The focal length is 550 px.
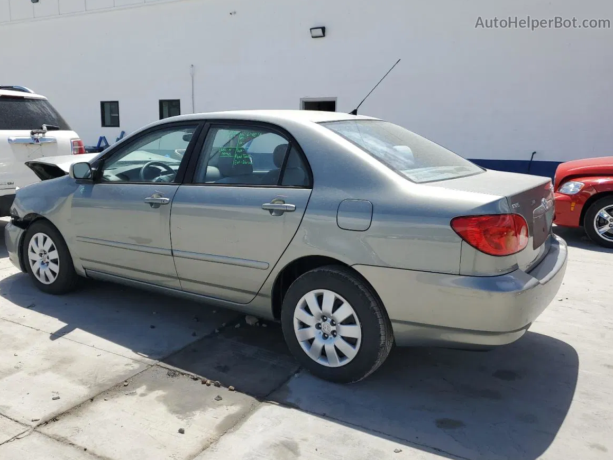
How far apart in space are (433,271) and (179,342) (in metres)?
1.97

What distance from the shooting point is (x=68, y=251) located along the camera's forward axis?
4.59 metres

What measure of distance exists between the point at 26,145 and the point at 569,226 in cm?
678

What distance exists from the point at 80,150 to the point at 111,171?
3097 mm

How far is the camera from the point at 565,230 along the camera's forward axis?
8.12 meters

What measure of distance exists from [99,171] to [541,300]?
3325 mm

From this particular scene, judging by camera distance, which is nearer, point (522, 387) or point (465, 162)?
point (522, 387)

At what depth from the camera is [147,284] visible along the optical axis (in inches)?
165

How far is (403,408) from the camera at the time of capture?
306 cm

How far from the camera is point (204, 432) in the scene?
2.83 m

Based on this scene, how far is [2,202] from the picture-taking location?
20.2ft

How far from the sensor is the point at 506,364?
3.62 m

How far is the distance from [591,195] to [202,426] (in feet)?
19.6

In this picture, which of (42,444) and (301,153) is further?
(301,153)

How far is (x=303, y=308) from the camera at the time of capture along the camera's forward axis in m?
3.34

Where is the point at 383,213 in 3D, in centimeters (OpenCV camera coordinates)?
(42, -9, 300)

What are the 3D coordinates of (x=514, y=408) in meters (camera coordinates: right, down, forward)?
(1.16, 1.00, 3.06)

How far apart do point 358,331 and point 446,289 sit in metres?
0.58

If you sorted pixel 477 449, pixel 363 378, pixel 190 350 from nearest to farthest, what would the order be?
1. pixel 477 449
2. pixel 363 378
3. pixel 190 350

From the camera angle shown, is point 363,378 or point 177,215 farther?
point 177,215

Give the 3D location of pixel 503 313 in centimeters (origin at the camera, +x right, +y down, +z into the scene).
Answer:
(100, 43, 280)

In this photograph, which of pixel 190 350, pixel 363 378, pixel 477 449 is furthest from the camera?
pixel 190 350

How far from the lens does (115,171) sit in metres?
4.34
